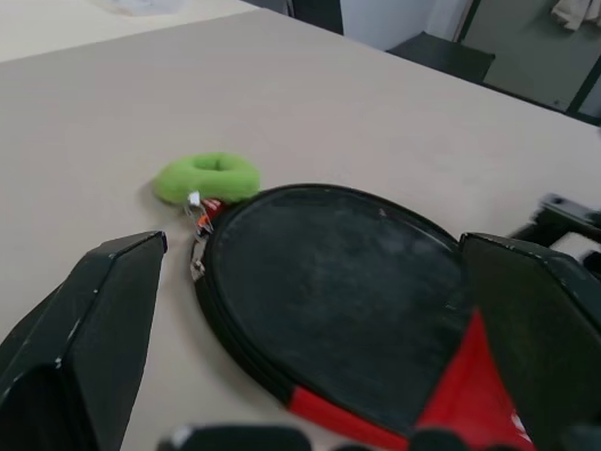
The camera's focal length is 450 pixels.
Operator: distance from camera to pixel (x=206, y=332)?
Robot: 9.2 in
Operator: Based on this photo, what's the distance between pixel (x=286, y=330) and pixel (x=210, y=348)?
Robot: 1.6 in
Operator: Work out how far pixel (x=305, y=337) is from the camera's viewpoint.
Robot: 9.1 in
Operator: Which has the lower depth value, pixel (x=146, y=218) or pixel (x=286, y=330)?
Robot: Pixel (x=286, y=330)
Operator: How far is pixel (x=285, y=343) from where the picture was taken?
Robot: 8.8 in
